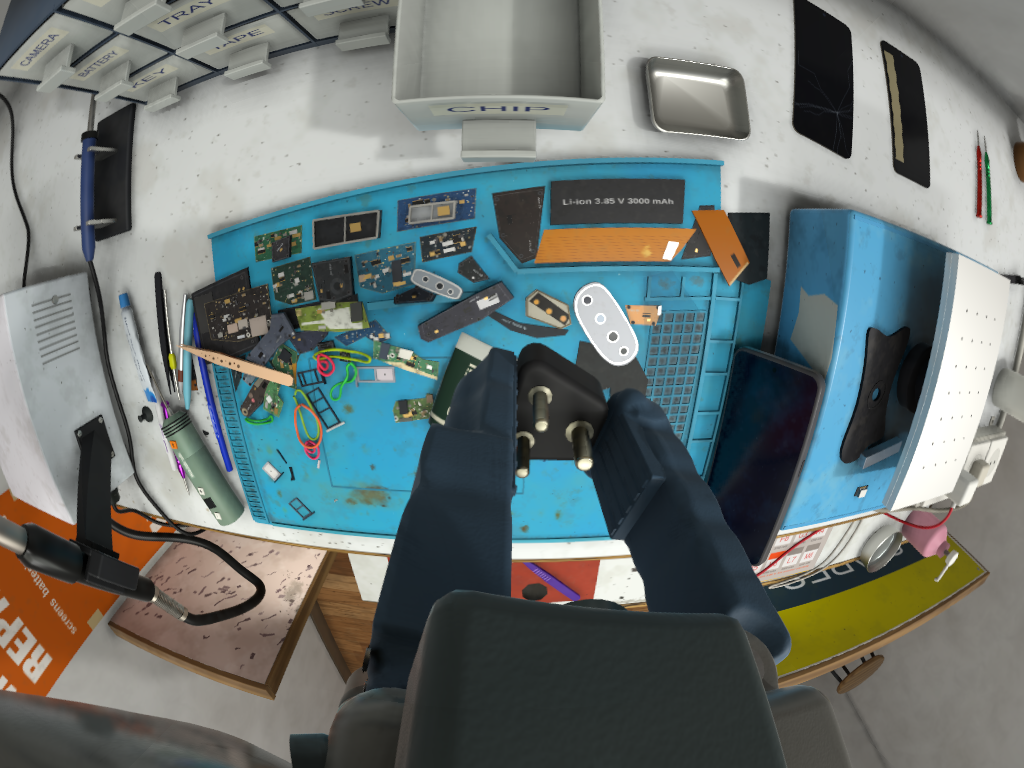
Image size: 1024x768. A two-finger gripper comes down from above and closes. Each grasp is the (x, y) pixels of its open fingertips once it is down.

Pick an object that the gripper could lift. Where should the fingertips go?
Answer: [[687, 54], [699, 147]]

